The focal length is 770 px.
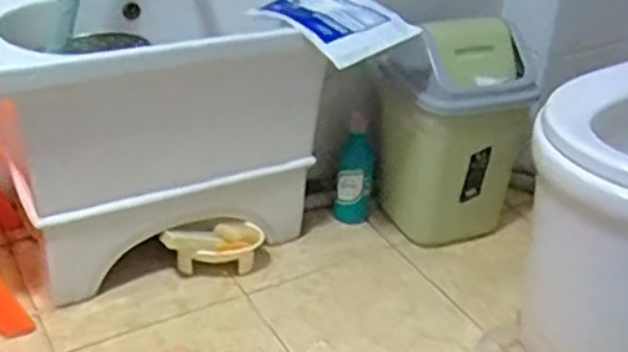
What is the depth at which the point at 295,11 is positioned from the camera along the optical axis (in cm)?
130.4

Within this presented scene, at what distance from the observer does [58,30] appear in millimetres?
1251

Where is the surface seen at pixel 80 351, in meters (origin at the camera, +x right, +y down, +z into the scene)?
(-0.362, 0.272, 1.233)

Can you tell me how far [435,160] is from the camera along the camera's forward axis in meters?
1.429

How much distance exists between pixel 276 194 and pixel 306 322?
29.0 centimetres

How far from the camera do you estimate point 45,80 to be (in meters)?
1.067

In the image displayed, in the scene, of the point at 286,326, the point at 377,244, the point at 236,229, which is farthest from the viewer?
the point at 377,244

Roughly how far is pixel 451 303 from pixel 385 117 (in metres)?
0.403

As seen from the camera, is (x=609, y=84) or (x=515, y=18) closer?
(x=609, y=84)

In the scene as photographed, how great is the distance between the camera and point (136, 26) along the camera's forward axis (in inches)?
57.18

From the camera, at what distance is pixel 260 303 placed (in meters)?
1.340

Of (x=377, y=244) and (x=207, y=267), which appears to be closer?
(x=207, y=267)

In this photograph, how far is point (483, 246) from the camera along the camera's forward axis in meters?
1.484

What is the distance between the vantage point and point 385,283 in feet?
4.627

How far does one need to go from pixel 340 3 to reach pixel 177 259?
0.533 m

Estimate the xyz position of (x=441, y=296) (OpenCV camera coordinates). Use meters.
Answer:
(0.232, 0.219, 1.394)

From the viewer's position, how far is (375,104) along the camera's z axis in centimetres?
154.2

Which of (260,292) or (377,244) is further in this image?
(377,244)

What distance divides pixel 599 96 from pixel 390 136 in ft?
1.368

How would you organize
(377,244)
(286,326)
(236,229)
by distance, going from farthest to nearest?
(377,244)
(236,229)
(286,326)

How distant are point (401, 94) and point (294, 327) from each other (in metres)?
0.492

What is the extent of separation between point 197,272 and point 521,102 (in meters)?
0.650

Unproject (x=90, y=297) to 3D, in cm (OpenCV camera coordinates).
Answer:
(-38.2, 20.8, 135.5)
